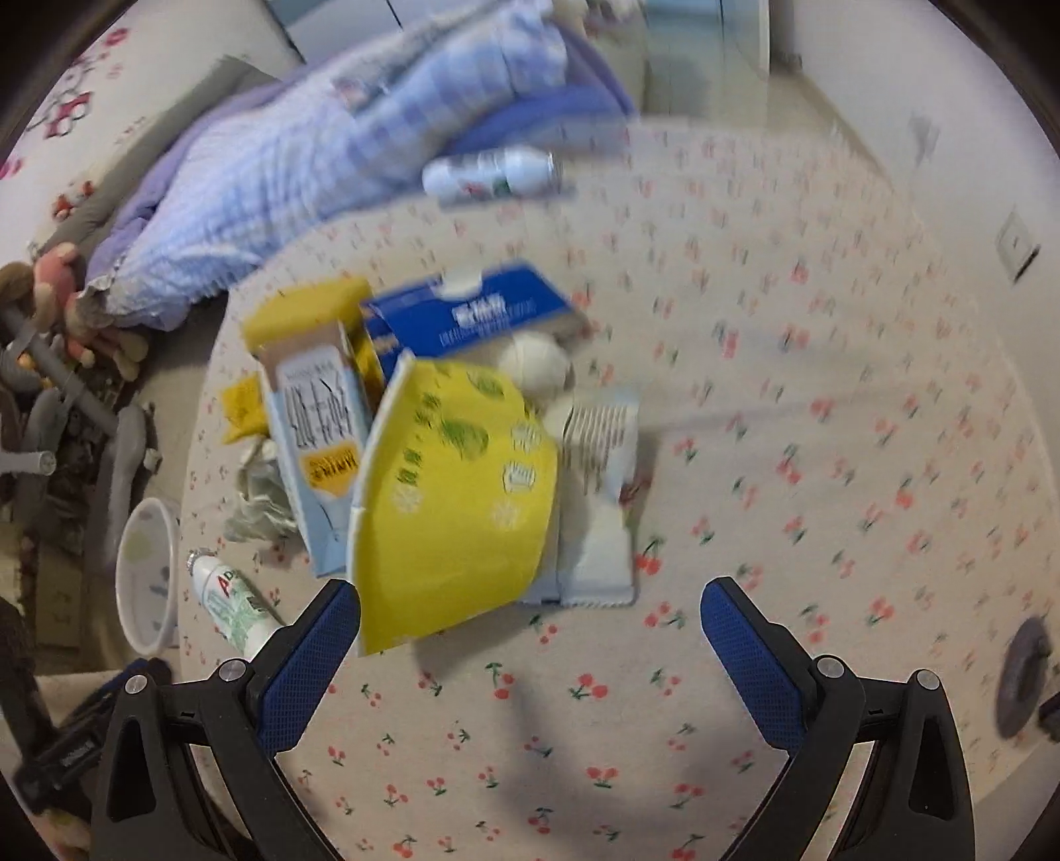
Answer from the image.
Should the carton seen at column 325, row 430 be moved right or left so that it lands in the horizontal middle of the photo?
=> Right
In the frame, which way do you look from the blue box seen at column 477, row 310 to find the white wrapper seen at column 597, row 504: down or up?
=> Down
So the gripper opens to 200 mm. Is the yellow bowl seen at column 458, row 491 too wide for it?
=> No
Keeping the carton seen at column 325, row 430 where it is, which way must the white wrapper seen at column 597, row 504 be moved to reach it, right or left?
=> Left
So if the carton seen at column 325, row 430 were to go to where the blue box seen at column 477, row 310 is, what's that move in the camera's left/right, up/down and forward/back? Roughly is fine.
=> Right by 69 mm, up by 61 mm, forward by 22 mm
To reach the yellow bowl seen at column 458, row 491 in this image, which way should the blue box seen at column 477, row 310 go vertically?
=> Down
